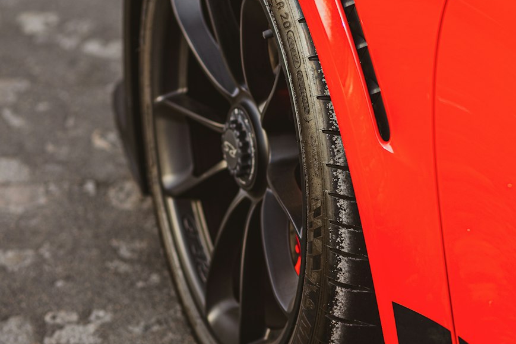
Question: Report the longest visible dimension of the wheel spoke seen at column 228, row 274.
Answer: about 21 centimetres

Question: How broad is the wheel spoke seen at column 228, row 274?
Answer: about 4 centimetres

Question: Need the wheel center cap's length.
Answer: about 10 centimetres

